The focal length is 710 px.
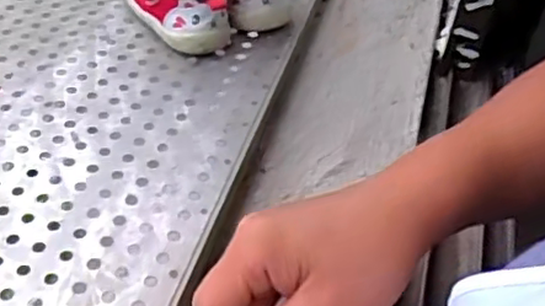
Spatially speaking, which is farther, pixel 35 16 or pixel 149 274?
pixel 35 16

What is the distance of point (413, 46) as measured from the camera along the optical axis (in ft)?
2.166

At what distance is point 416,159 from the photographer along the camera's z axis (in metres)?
0.368

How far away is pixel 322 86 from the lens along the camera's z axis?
60.1 centimetres

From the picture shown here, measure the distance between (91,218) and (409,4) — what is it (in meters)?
0.431

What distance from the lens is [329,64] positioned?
2.072ft

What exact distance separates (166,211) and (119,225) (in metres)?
0.030

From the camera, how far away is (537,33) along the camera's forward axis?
1.911 ft

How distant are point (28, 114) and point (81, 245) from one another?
0.132 meters

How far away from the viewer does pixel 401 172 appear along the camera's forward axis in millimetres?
359

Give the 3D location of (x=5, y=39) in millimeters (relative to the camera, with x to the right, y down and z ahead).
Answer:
(-222, -93, 565)

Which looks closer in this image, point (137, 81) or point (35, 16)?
point (137, 81)

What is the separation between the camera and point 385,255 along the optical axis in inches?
13.22

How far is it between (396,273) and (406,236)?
17 millimetres

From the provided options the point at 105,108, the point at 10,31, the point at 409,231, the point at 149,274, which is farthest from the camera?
the point at 10,31

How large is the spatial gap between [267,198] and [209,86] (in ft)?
0.346

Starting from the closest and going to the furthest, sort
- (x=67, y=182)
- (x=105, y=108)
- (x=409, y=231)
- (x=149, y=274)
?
(x=409, y=231) → (x=149, y=274) → (x=67, y=182) → (x=105, y=108)

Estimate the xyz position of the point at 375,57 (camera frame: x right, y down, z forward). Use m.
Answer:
(0.091, -0.086, 0.646)

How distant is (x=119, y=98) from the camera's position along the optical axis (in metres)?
0.517

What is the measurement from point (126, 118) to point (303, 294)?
22.7 centimetres

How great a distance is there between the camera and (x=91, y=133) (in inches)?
19.05

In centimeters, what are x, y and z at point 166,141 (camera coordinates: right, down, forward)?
(-7.3, -0.8, 48.4)

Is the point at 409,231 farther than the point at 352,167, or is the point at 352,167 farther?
the point at 352,167
